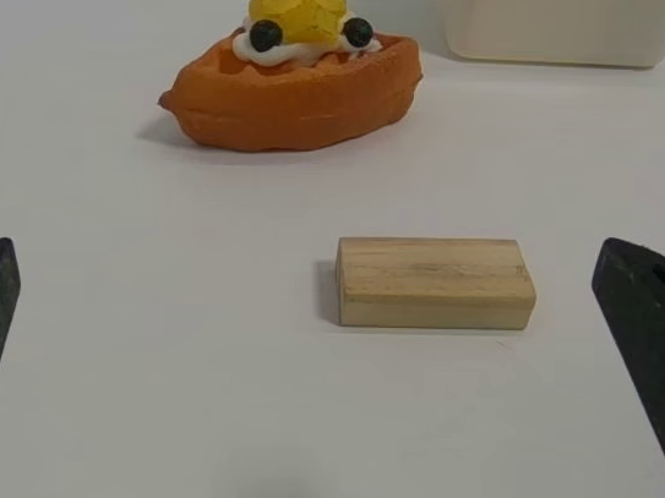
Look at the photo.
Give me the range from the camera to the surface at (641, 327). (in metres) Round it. 0.11
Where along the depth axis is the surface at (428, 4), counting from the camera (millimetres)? 477
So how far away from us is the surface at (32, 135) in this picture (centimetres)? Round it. 34
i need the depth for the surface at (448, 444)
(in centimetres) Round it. 23
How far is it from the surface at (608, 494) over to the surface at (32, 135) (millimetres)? 268
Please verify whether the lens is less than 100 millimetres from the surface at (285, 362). No.
